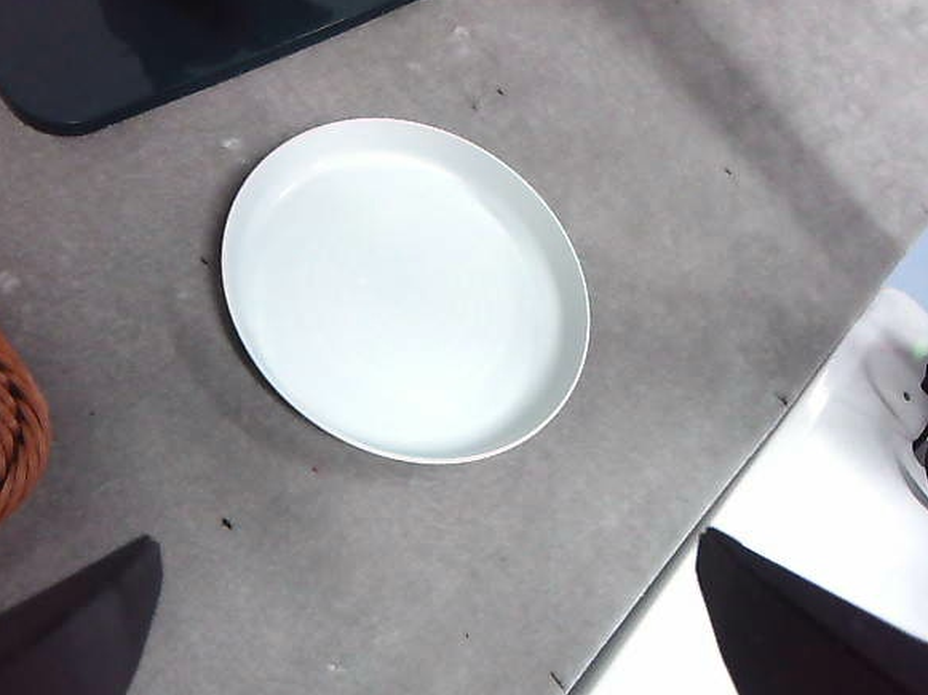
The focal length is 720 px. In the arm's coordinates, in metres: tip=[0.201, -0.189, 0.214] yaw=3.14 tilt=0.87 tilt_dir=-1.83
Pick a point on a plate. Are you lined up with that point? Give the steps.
Plate: pixel (404, 285)
Going straight down, the gripper lands at: (297, 669)
Error right in the image ≈ 0.038 m
Error up in the image ≈ 0.181 m
Image right, in the arm's axes = (cos(yaw), sin(yaw)) = (cos(3.14), sin(3.14)) = (-1.000, 0.002)
Image up, in the arm's axes = (-sin(yaw), cos(yaw)) = (-0.002, -1.000)
Move = error right × image right + error up × image up = 0.038 × (-1.000, 0.002) + 0.181 × (-0.002, -1.000) = (-0.038, -0.181) m
New position = tip + move = (0.201, -0.189) + (-0.038, -0.181) = (0.163, -0.370) m
Length of the move = √((-0.038)² + (-0.181)²) = 0.185 m
Lined up (within 0.02 m)? 0.185 ≥ 0.02, so no
